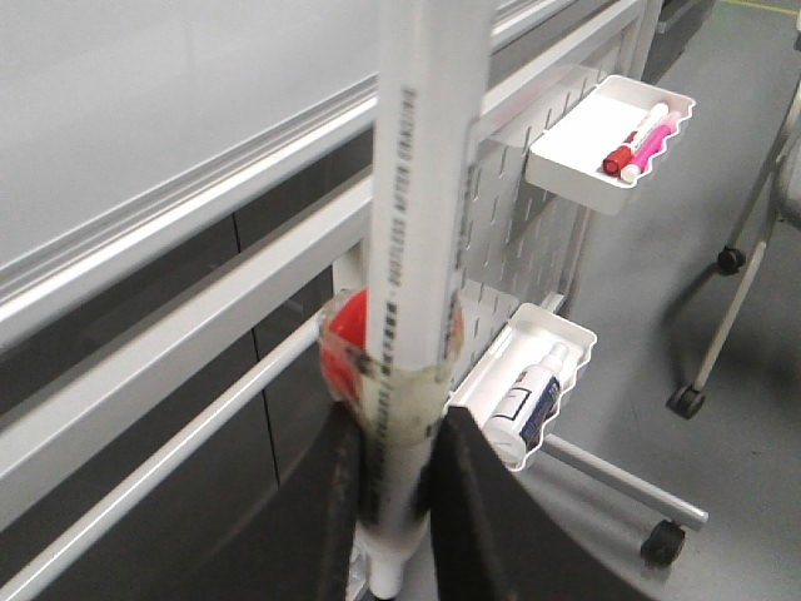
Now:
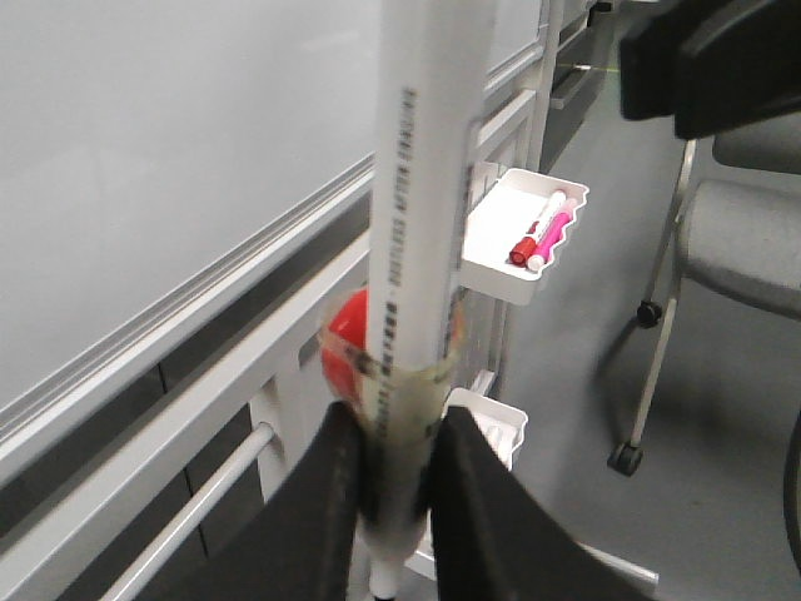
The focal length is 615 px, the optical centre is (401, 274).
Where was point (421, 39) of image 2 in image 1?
moved
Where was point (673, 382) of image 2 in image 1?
[747, 332]
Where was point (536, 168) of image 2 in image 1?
[639, 78]
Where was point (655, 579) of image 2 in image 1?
[703, 517]
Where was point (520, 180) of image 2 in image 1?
[619, 89]
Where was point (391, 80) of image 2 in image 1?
moved
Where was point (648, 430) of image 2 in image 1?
[715, 375]
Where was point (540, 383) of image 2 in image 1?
[604, 319]
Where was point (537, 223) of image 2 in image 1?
[635, 133]
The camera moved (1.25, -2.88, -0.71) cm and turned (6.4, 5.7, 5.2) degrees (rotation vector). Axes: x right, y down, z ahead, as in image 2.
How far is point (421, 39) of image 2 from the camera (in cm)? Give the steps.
Same point in image 1: it moved, so can't triangulate
Depth by eye ~ 7.8 cm
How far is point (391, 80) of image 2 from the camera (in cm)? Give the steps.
Same point in image 1: it moved, so can't triangulate
Depth by eye ~ 8.3 cm
